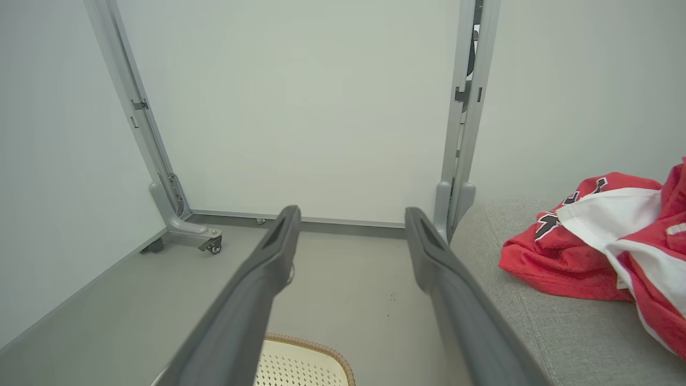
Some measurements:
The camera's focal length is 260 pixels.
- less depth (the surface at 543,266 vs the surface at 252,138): the surface at 543,266
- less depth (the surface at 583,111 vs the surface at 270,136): the surface at 583,111
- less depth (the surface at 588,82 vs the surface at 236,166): the surface at 588,82
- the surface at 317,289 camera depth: 74.6 cm
